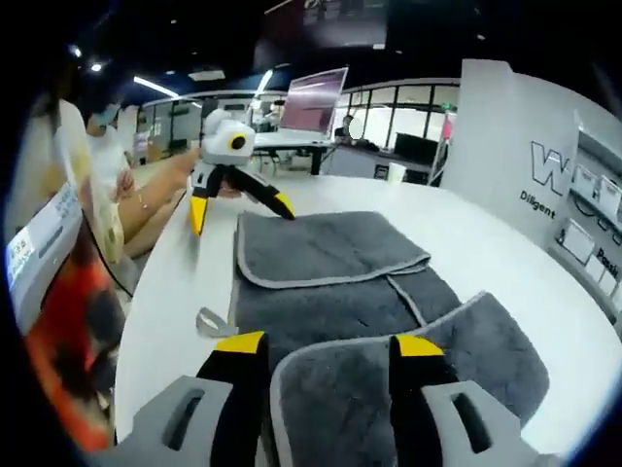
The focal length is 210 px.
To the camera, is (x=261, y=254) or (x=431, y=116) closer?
(x=261, y=254)

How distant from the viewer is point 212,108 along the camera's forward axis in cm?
242.8

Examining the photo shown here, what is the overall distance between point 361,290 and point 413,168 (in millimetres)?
2581

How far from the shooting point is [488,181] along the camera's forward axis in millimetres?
1814

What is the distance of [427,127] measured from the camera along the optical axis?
3032 millimetres

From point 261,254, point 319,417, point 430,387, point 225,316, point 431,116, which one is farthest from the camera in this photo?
point 431,116

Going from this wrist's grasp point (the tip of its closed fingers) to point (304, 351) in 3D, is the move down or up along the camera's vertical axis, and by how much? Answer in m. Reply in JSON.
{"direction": "down", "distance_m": 0.033}

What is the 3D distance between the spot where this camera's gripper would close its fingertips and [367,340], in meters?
0.056

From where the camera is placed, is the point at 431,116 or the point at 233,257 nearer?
the point at 233,257

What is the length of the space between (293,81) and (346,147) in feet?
6.621

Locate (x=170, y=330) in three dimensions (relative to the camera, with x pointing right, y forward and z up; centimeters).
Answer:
(-14.5, 14.4, -8.4)

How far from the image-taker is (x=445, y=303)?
8.36 inches

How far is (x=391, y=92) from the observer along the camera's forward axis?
139.55 inches

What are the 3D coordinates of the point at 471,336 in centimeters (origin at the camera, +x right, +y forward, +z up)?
(14.6, 14.5, -9.1)

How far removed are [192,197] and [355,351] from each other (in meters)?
0.254

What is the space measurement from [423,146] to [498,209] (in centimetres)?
161.9

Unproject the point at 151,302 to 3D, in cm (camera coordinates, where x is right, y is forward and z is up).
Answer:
(-19.0, 16.3, -6.6)

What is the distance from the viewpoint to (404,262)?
0.259 meters

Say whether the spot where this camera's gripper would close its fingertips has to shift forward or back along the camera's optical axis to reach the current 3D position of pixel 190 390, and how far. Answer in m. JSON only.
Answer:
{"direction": "back", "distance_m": 0.079}

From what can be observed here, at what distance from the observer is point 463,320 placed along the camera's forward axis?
163mm

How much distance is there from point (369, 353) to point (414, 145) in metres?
3.663

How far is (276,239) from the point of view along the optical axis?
0.900ft

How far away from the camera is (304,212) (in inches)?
16.27

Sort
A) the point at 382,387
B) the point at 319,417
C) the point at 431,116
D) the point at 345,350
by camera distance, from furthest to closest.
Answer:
the point at 431,116, the point at 345,350, the point at 382,387, the point at 319,417

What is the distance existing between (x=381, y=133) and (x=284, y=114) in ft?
13.814

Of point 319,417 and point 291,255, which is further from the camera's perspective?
point 291,255

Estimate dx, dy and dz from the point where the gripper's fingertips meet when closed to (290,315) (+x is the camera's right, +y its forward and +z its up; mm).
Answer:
(-41, 54, -13)
